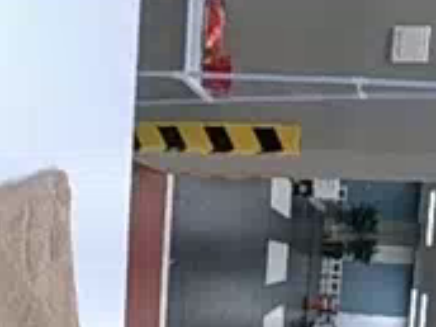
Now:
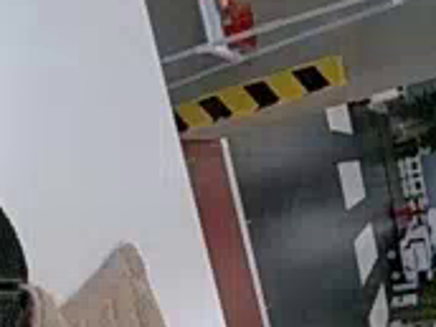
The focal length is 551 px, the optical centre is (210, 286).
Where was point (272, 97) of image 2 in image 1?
[227, 145]
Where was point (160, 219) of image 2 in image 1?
[94, 145]
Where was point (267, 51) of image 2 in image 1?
[236, 101]
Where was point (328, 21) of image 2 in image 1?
[297, 94]
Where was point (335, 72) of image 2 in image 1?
[291, 141]
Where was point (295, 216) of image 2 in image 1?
[216, 274]
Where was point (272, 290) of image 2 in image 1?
out of view
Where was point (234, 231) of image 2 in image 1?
[155, 266]
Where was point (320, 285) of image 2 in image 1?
out of view
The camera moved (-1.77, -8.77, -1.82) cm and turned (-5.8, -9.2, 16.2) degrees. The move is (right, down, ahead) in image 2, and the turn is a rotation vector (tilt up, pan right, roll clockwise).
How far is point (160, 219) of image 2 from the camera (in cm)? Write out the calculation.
In image 1: (94, 145)
Lens distortion: small
With the camera's turn undone = (94, 145) rotated by (5.8, 9.2, -16.2) degrees = (139, 115)
Parallax in y = 115 - 219 = -104 px
Pixels from centre = 115 - 286 = -171 px
Depth = (focal length · move down - pixels from centre · move ahead) / parallax = (551 · (-8.77) - (-171) · (-1.82)) / (-104) = (-4832.27 - 311.22) / (-104) = -5143.49 / (-104) = 49.5 cm
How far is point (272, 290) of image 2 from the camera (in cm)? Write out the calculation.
In image 1: out of view, so can't triangulate
Depth by eye ≈ 345.1 cm
